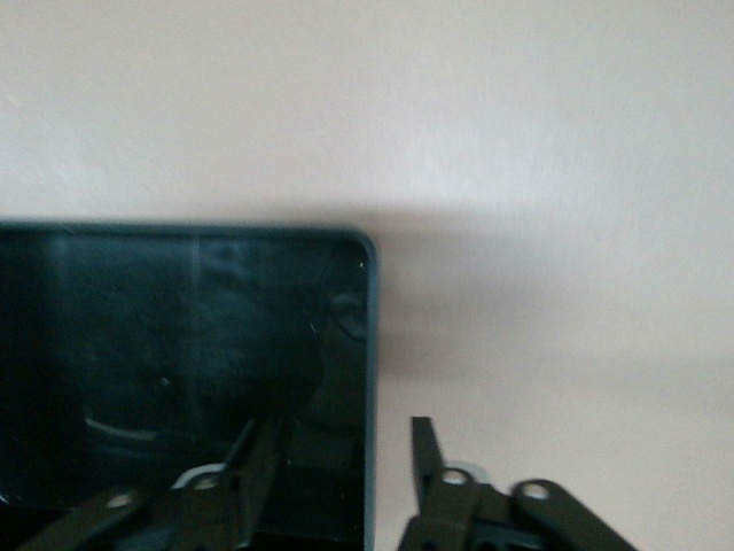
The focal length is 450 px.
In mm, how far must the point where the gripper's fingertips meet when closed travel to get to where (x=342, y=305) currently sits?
97

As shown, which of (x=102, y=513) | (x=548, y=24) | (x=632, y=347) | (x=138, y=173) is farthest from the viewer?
(x=138, y=173)

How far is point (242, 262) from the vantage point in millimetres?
253

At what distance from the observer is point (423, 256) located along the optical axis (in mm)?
285

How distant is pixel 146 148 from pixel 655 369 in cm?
36.2

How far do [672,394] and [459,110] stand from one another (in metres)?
0.22

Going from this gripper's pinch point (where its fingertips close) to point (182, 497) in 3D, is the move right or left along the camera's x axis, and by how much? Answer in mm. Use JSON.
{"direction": "left", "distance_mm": 36}

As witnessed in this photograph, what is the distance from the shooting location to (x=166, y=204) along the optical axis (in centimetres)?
30.2

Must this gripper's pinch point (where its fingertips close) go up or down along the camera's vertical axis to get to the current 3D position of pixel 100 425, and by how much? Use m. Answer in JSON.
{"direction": "down", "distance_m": 0.035}

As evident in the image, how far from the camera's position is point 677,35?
0.814ft

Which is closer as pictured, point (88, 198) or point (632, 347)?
point (632, 347)

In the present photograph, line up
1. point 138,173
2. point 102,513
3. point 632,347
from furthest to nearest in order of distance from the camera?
point 138,173 > point 632,347 > point 102,513

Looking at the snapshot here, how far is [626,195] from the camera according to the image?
0.26 meters

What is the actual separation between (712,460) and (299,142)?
333mm

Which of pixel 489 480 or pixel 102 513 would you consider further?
pixel 489 480

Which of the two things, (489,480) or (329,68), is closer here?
(329,68)

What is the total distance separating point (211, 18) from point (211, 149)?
0.08 metres

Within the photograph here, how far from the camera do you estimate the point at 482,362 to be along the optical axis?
0.29m

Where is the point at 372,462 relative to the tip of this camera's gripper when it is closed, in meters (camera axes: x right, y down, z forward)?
(0.012, 0.048, 0.095)

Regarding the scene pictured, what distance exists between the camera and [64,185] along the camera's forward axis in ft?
1.02

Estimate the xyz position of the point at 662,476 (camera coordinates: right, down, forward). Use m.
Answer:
(0.191, 0.130, 0.286)

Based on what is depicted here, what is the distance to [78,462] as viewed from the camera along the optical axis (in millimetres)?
286

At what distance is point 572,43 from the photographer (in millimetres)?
255

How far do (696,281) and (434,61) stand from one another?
207mm

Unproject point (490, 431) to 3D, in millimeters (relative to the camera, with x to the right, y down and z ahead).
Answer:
(81, 103, 297)

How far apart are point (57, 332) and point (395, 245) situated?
219 mm

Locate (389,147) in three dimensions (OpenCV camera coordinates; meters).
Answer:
(0.012, -0.081, 0.277)
